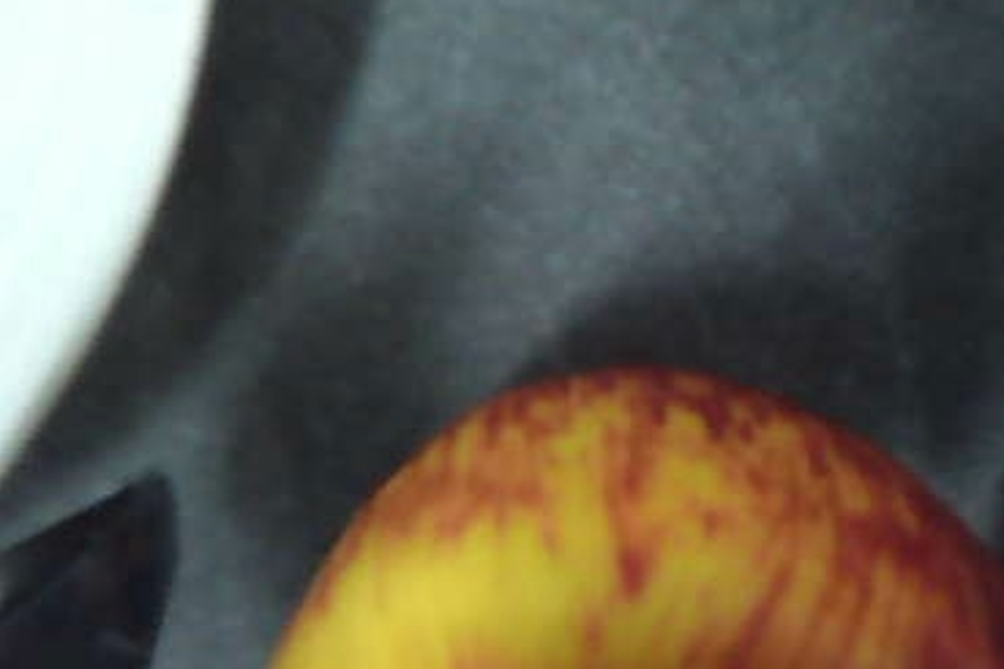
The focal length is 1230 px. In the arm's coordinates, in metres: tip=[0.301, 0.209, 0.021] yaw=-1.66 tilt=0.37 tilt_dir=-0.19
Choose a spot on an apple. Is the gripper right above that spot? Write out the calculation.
Apple: at (653, 602)
Spot straight below the gripper: (585, 510)
Error right in the image ≈ 0.002 m
Error up in the image ≈ 0.005 m, ignoring height (the point only appears below the landing spot because of the viewpoint)
Image right, in the arm's axes = (cos(yaw), sin(yaw)) = (cos(-1.66), sin(-1.66)) = (-0.089, -0.996)
Image up, in the arm's axes = (-sin(yaw), cos(yaw)) = (0.996, -0.089)
Move = error right × image right + error up × image up = 0.002 × (-0.089, -0.996) + 0.005 × (0.996, -0.089) = (0.005, -0.002) m
Goal = tip + move = (0.301, 0.209) + (0.005, -0.002) = (0.306, 0.207) m
Distance to move = √(0.005² + (-0.002)²) = 0.005 m
Lined up (within 0.02 m)? 0.005 < 0.02, so yes
